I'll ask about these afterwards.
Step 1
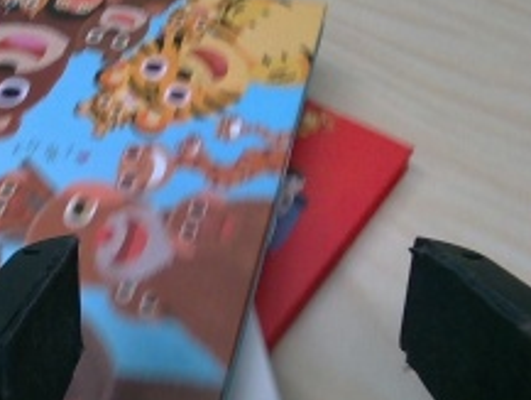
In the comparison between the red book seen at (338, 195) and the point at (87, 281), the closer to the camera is the point at (87, 281).
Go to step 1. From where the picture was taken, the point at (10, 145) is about 14.8 centimeters away.
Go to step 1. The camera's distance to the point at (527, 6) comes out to 24.0 centimeters.
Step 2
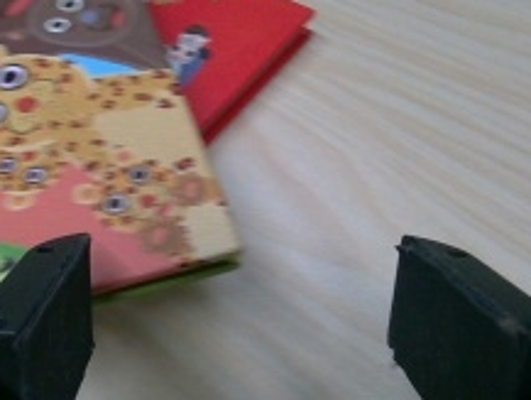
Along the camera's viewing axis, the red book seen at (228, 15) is 18.2 centimeters out.
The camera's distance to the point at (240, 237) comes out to 14.7 centimeters.
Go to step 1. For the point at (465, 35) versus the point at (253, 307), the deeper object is the point at (465, 35).
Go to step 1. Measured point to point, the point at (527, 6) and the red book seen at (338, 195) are 13.5 centimeters apart.
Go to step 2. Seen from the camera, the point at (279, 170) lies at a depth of 16.0 centimeters.
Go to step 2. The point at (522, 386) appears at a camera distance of 6.3 centimeters.
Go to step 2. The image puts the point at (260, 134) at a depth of 16.8 centimeters.
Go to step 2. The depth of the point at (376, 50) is 19.3 centimeters.
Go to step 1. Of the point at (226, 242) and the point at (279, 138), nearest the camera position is the point at (226, 242).
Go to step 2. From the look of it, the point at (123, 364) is 12.3 centimeters from the camera.
